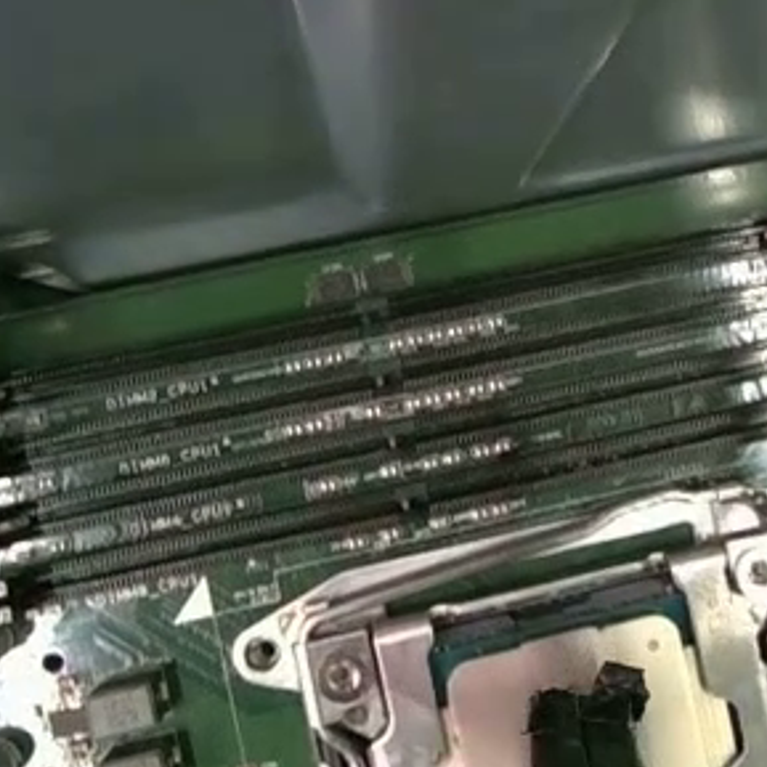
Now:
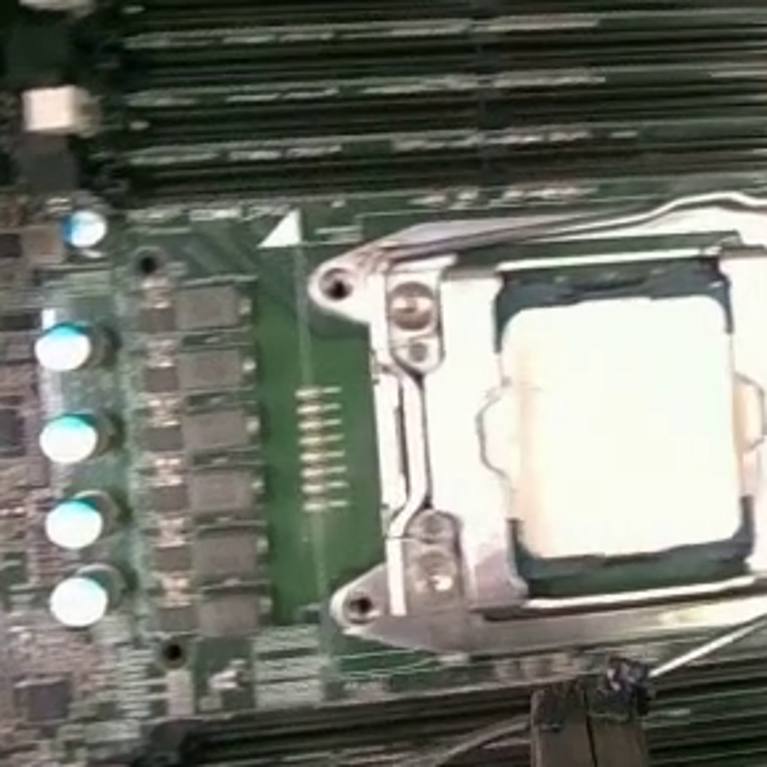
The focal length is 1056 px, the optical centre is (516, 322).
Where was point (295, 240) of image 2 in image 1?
[210, 611]
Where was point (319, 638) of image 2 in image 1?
out of view
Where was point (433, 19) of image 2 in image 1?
[327, 346]
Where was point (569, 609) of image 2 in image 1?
out of view
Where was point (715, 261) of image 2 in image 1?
[664, 567]
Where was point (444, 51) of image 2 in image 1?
[342, 382]
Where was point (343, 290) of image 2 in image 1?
[269, 658]
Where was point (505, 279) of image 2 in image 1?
[439, 630]
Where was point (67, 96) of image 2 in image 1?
out of view
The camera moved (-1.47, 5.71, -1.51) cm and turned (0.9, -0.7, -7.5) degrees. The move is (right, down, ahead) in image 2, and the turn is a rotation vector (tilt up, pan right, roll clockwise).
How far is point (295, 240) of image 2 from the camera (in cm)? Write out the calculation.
Same point in image 1: (210, 611)
Lens distortion: small
Without the rotation = (210, 611) rotated by (-0.9, 0.7, 7.5) degrees = (187, 586)
Parallax in y = 586 - 240 = 346 px
Pixels from centre = 586 - 322 = 264 px
Depth = (focal length × move down - pixels from centre × move ahead) / parallax = (1056 × 5.71 - 264 × (-1.51)) / 346 = (6029.76 - (-398.64)) / 346 = 6428.4 / 346 = 18.6 cm
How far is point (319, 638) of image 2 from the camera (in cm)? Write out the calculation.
Same point in image 1: out of view, so can't triangulate
Depth by eye ≈ 18.2 cm
